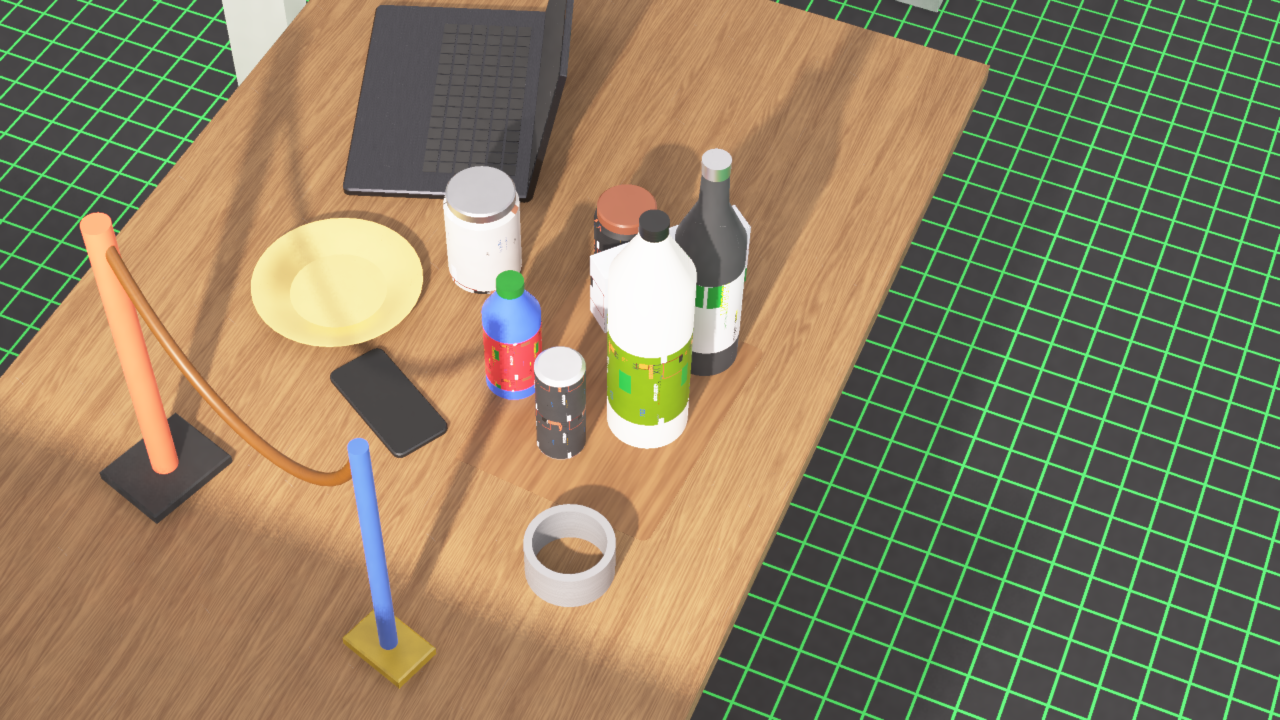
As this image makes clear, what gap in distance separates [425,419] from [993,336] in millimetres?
1344

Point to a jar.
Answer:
(482, 228)

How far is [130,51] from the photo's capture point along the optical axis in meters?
3.555

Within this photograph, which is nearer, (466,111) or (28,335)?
(466,111)

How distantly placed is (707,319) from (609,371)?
0.412ft

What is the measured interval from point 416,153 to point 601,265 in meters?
0.345

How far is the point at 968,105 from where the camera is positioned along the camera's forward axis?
7.989 feet

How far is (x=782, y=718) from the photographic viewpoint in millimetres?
2727

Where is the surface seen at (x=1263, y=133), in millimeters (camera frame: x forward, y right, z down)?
(3479, 1114, -405)

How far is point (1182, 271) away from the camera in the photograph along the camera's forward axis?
10.722ft

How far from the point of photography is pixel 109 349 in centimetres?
216.3

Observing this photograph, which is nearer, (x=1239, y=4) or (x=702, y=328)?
(x=702, y=328)

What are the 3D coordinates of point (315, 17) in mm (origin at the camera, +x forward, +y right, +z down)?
(2514, -419, -442)

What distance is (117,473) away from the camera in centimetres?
204.0

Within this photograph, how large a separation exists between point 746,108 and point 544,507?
647 mm

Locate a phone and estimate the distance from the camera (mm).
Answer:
(388,403), 2113 mm

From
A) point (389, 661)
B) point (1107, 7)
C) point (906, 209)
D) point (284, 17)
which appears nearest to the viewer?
point (389, 661)

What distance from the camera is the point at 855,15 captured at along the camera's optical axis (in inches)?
143.94

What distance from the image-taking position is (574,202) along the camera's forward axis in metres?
2.318
